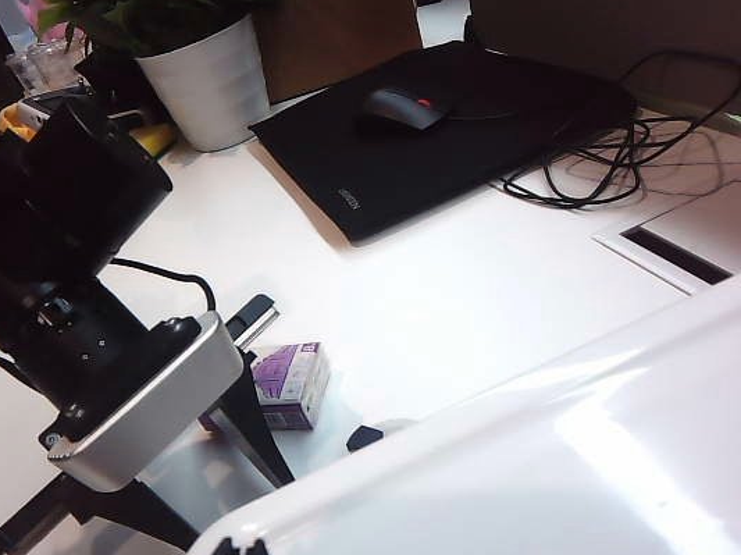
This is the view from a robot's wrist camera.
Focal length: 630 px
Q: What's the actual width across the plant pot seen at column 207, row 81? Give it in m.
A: 0.136 metres
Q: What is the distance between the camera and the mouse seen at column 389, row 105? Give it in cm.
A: 64.9 centimetres
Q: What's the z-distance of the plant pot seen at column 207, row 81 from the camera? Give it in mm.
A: 793 millimetres
